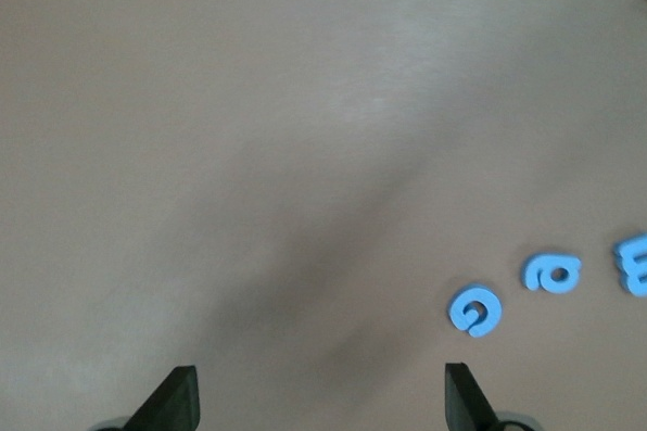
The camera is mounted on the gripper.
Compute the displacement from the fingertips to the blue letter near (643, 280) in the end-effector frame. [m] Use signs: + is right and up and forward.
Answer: (0.197, 0.009, 0.098)
